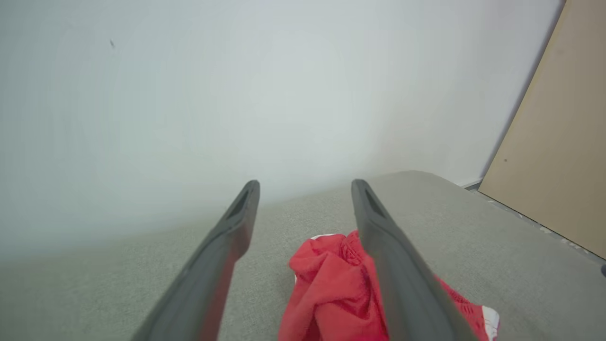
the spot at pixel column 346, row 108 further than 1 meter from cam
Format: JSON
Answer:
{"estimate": false}
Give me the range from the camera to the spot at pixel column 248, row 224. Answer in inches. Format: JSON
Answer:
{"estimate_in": 3}
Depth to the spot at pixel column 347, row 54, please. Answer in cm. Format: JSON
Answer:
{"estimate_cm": 54}
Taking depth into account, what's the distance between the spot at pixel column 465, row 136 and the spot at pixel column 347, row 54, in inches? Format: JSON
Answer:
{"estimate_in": 28}
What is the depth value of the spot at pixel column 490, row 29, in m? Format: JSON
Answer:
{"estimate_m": 0.72}
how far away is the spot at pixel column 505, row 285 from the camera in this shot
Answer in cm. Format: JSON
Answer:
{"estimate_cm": 32}
